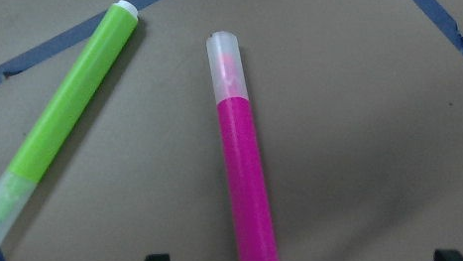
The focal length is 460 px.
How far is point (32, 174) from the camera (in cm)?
20.6
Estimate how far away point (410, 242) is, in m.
0.20
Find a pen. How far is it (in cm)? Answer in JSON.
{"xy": [249, 229], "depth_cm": 19.2}
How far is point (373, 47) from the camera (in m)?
0.23
